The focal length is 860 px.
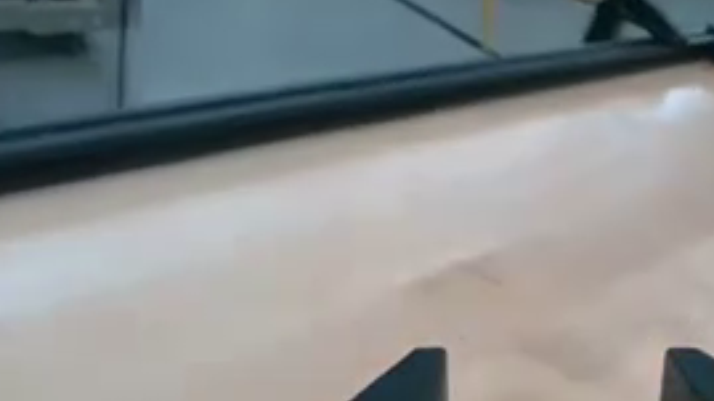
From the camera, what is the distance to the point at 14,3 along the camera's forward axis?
2159 millimetres

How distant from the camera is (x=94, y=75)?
220.2 centimetres

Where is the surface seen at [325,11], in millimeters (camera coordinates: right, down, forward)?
(-93, -622, 2932)

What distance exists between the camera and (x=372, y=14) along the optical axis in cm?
300.8

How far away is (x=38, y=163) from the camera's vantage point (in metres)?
0.357

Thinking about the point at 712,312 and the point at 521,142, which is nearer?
the point at 712,312

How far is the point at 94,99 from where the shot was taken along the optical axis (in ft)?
6.921

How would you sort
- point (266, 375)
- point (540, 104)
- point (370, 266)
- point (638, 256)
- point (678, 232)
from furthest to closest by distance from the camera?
1. point (540, 104)
2. point (678, 232)
3. point (638, 256)
4. point (370, 266)
5. point (266, 375)

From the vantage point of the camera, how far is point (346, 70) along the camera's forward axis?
8.331 ft

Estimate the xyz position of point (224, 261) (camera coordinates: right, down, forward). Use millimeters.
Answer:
(-50, 24, 343)

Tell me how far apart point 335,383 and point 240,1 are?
2668 millimetres

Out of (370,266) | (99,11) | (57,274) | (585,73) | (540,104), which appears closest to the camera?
(57,274)

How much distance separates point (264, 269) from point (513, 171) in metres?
0.172

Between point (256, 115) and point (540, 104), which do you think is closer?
point (256, 115)

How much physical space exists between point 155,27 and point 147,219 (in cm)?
225.8

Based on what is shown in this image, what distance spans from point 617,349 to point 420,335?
84 millimetres

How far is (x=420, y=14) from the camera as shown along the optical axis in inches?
123.25

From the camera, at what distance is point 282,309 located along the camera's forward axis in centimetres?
32.4

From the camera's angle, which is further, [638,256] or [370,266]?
[638,256]

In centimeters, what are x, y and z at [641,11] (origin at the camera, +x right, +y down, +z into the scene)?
(23.4, -15.5, 68.8)

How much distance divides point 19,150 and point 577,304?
23.2cm

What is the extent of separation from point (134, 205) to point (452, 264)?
13.3 cm

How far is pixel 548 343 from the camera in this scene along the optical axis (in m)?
0.335
